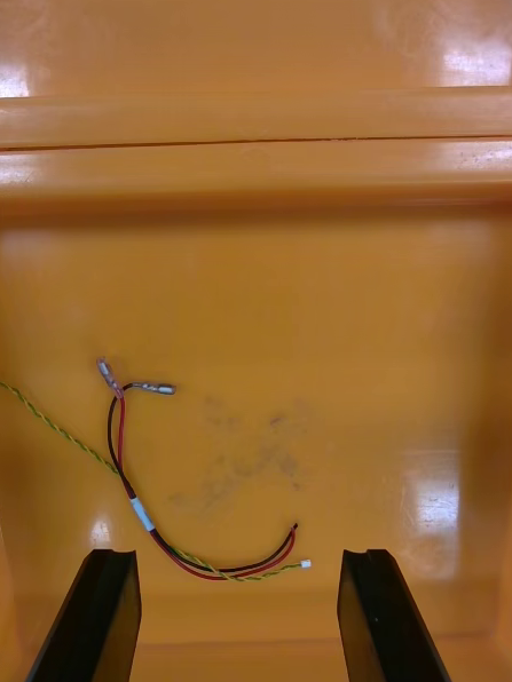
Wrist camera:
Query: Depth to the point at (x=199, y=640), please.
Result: 0.282 m
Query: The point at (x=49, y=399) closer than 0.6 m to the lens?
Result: Yes
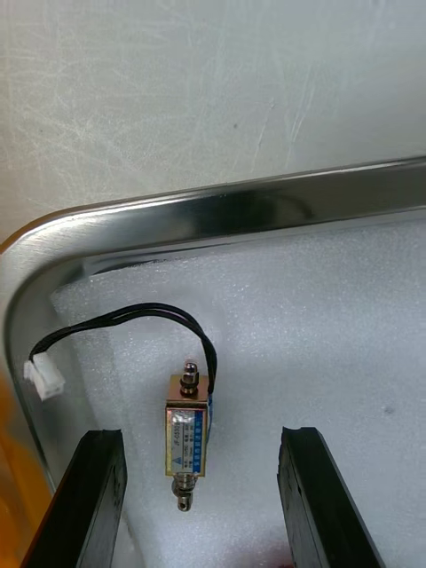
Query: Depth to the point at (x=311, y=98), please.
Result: 0.103 m
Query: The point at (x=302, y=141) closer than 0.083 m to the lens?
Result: No
